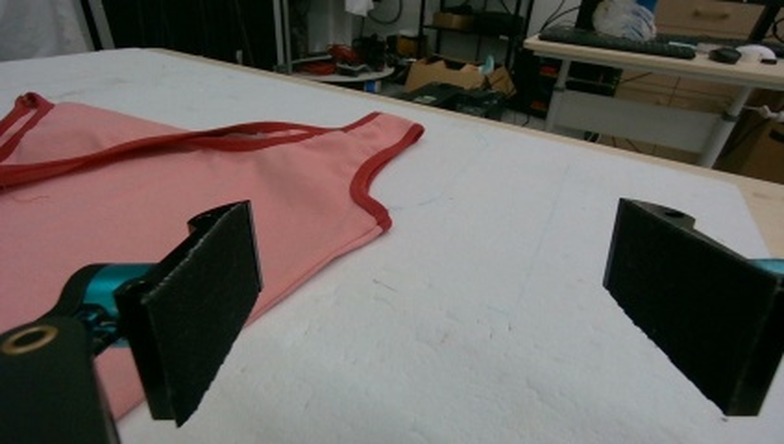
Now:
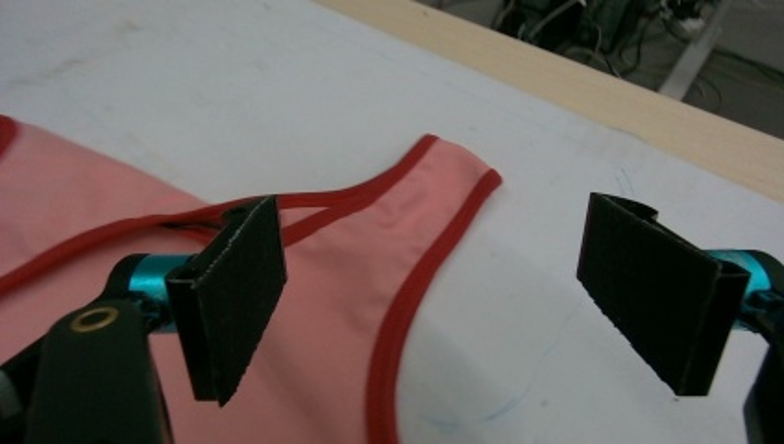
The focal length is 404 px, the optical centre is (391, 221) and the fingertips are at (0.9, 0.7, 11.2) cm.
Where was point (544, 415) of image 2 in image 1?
[452, 203]
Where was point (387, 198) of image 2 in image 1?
[353, 131]
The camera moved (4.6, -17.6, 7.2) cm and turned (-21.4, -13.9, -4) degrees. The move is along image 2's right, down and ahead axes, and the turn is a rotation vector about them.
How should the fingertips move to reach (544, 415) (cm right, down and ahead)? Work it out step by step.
Match in image 1: (452, 203)
Lens distortion: small
Corrected for the turn = (452, 203) rotated by (21.4, 13.9, 4) degrees = (578, 42)
Disparity in y = 42 − 415 = -373 px
Pixels from centre = 42 − 221 = -179 px
Depth = (focal length × move down − pixels from centre × move ahead) ÷ disparity = (404 × (-17.6) − (-179) × 7.2) ÷ (-373) = (-7110.4 − (-1288.8)) ÷ (-373) = -5821.6 ÷ (-373) = 15.6 cm
Right of the camera = (x − centre x) × depth ÷ focal length = (544 − 391) × 15.6 ÷ 404 = 5.9 cm
Down from the camera = (y − centre y) × depth ÷ focal length = (415 − 221) × 15.6 ÷ 404 = 7.5 cm
From the fingertips = (right, down, depth) − fingertips = (5.9, 7.5, 15.6) − (0.9, 0.7, 11.2) = (5.0, 6.8, 4.4) cm
Between the fingers? no
